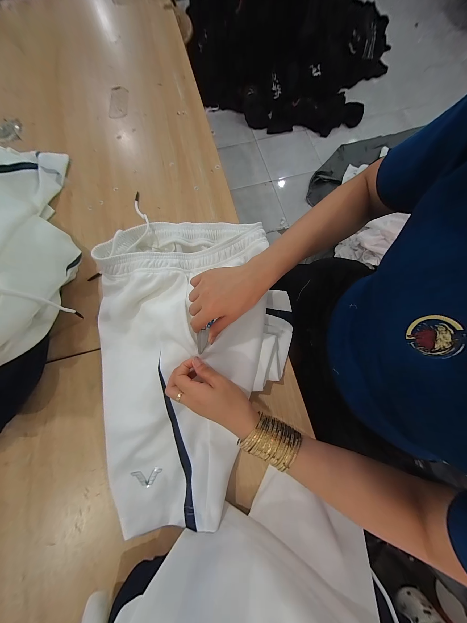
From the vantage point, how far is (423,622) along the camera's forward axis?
18.54 inches

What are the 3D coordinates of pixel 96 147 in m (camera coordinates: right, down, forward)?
(-0.328, -0.393, 0.478)

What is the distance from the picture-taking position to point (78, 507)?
0.302 metres

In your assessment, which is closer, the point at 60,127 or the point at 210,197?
the point at 210,197

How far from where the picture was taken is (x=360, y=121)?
147.3 centimetres

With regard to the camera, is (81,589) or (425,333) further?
(81,589)

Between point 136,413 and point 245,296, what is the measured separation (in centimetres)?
24.9

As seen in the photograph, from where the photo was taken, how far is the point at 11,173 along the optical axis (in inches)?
15.16

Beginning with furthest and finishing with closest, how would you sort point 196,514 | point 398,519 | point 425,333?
point 196,514 → point 398,519 → point 425,333

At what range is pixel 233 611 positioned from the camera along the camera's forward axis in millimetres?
202

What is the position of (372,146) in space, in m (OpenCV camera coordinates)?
(0.988, -1.169, 1.417)

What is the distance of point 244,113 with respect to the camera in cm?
156.2

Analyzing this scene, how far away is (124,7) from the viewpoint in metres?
0.621

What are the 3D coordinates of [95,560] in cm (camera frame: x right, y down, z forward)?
(-19.7, 35.4, 28.5)

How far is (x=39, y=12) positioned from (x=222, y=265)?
0.990 meters

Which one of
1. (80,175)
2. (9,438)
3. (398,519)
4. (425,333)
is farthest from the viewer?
(80,175)

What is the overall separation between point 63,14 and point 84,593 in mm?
1364

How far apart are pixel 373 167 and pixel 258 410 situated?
39.7 centimetres

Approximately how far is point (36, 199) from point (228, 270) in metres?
0.461

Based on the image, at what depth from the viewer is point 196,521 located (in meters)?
0.265

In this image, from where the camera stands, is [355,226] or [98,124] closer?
[355,226]

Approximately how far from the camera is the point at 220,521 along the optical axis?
0.267 m

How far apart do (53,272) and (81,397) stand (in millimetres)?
213
